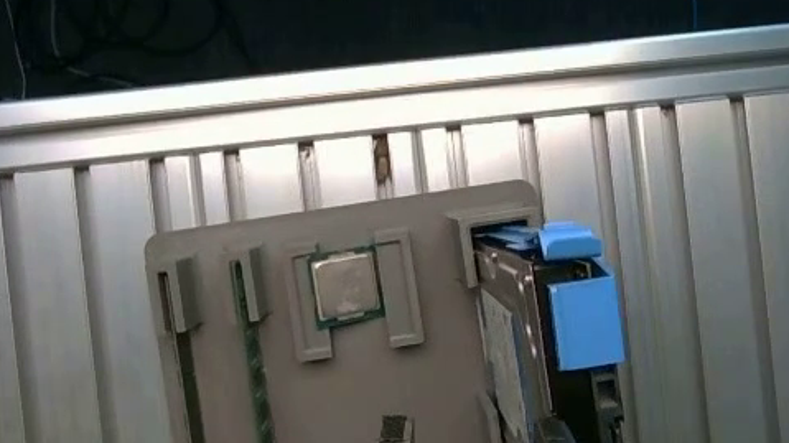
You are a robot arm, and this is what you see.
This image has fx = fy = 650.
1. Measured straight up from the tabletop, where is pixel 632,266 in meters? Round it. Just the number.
0.00
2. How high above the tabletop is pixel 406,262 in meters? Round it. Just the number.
0.02
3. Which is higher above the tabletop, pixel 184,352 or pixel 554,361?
pixel 554,361
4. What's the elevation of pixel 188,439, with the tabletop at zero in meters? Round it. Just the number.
0.02
